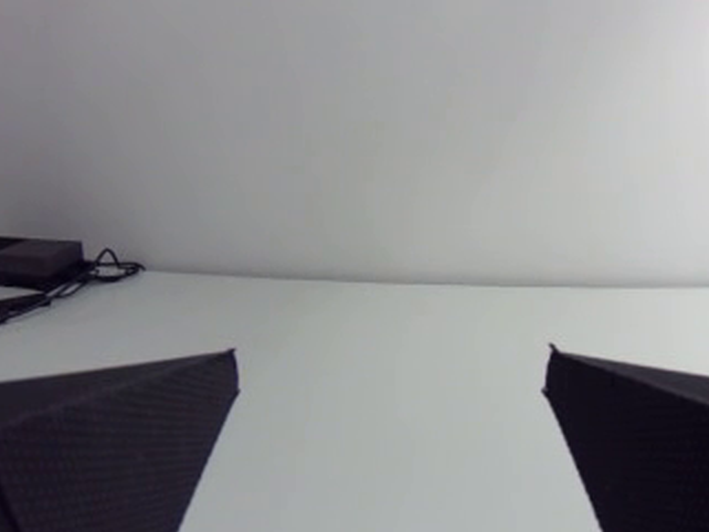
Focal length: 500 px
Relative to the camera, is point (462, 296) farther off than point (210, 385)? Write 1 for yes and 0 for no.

1

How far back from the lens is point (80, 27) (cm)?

The camera is 70.9 centimeters from point (80, 27).

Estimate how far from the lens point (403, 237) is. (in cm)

Around 79.3 centimeters.

